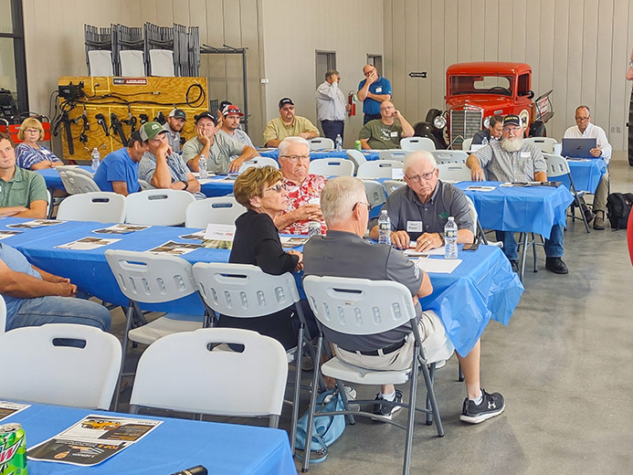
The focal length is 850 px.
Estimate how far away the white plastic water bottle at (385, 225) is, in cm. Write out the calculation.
Edge pixels: (384, 208), (384, 244)
Physical span ≈ 18.7 cm
Span in pixels = 244 - 208 = 36 px
Depth = focal length × physical span / span in pixels = 850 × 18.7 / 36 = 441.5 cm
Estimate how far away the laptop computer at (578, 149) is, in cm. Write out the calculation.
Edge pixels: (561, 145), (597, 146)
Physical span ≈ 36.8 cm
Span in pixels = √((597 - 561)² + (146 - 145)²) = 36 px
Depth = focal length × physical span / span in pixels = 850 × 36.8 / 36 = 868.9 cm
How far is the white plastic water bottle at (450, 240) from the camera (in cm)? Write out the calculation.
Edge pixels: (450, 216), (450, 259)
Physical span ≈ 20.4 cm
Span in pixels = 259 - 216 = 43 px
Depth = focal length × physical span / span in pixels = 850 × 20.4 / 43 = 403.3 cm
